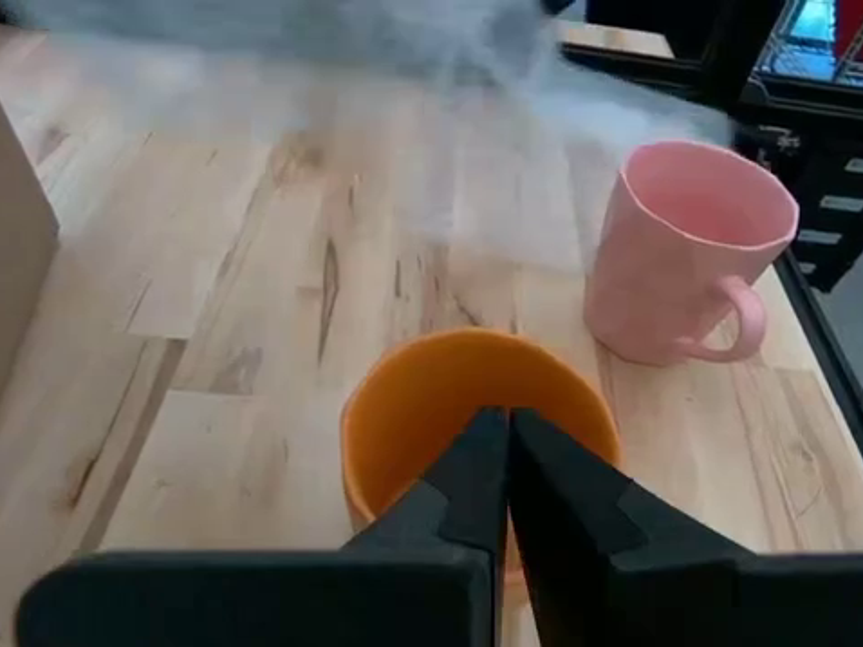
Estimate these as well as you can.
| the pink mug ahead of fingertips along the gripper's axis | 7.1 inches. |
| the pink mug lateral offset from the fingertips | 3.8 inches right. |
